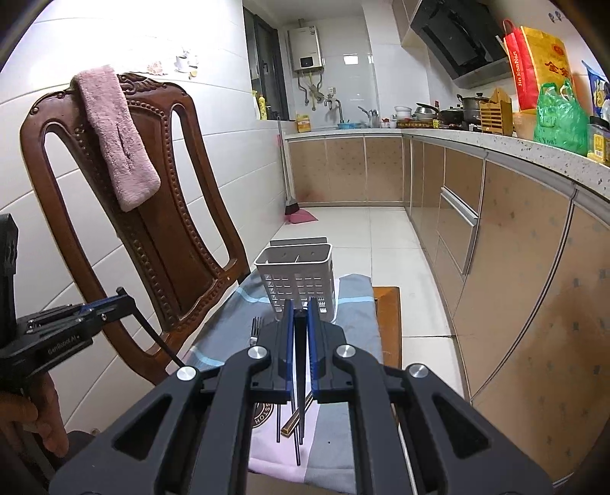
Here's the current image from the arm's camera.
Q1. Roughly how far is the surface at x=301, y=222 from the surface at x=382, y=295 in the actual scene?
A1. Approximately 167.0 centimetres

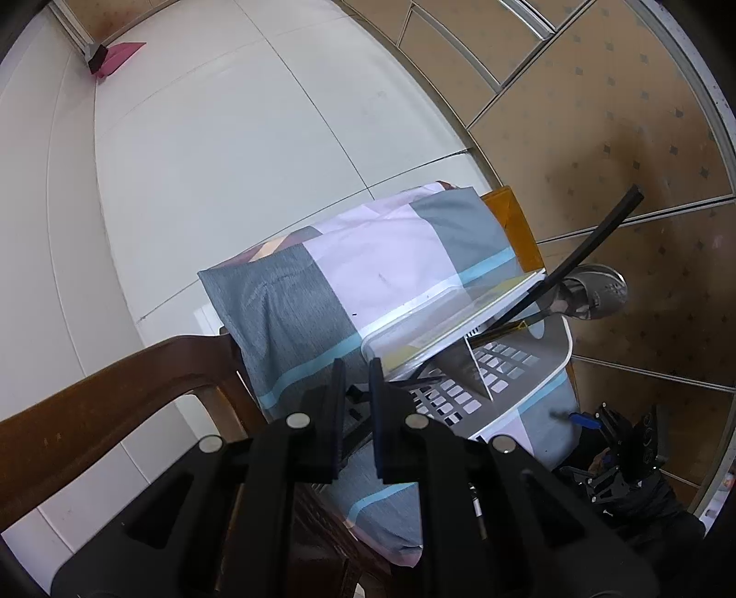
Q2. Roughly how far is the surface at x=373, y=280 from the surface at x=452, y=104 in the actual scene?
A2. Approximately 70.3 centimetres

